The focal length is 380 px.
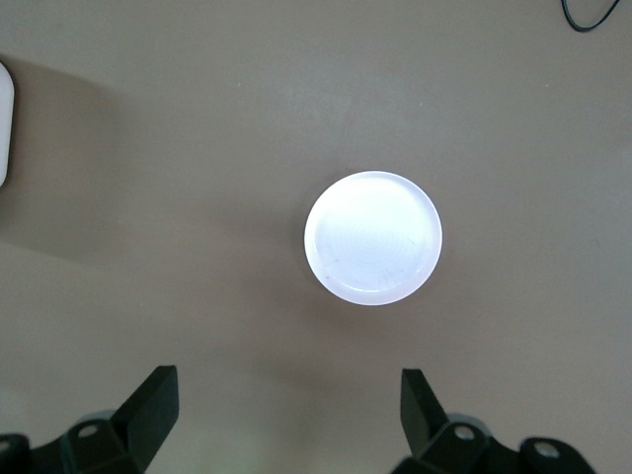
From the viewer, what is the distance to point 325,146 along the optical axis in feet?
1.697

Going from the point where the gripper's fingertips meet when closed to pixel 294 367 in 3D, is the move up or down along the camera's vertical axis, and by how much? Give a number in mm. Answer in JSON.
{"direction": "down", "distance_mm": 137}

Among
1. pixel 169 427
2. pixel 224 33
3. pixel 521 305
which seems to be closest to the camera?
pixel 169 427

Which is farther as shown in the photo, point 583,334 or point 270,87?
point 583,334

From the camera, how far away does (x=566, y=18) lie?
47.2 cm

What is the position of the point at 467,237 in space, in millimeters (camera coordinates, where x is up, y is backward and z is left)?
(2, -530, -207)

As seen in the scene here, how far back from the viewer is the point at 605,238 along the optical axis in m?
0.520

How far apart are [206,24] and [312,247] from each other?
32.6cm

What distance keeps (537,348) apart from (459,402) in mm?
140

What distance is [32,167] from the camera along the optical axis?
544mm

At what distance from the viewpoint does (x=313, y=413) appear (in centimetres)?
59.2

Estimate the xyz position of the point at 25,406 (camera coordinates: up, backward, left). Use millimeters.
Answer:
(-274, -618, 478)

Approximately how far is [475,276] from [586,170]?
7.89 inches

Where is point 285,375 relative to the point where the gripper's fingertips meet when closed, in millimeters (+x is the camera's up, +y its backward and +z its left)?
(-150, -419, 39)

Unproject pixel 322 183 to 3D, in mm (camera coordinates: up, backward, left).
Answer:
(76, -527, -5)

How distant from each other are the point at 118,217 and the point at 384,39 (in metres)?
0.443

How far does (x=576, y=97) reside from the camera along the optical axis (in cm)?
48.9

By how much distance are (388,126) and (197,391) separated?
0.490 metres

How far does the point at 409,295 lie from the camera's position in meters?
0.550

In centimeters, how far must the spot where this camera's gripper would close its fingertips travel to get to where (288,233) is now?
38.5

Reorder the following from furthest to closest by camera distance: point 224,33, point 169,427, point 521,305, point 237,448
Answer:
point 237,448 > point 521,305 > point 224,33 > point 169,427

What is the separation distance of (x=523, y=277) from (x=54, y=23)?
728 millimetres

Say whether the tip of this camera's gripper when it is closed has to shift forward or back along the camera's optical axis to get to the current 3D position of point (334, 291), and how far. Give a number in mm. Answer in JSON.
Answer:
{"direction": "forward", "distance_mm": 375}

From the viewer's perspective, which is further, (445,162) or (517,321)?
(517,321)

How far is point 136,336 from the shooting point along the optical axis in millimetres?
584

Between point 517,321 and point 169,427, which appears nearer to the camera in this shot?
point 169,427

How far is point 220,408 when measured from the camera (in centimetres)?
60.0
